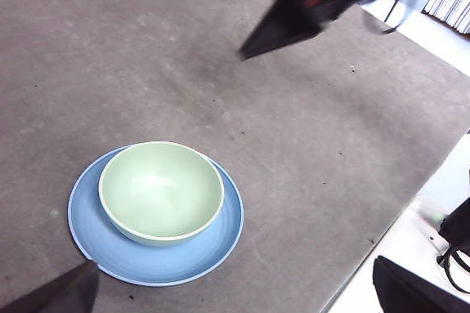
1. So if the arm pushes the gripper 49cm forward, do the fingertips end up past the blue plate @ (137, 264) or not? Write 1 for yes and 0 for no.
1
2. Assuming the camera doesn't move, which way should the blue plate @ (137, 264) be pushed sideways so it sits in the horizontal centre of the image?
Right
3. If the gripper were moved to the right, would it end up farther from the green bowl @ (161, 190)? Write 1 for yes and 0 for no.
1
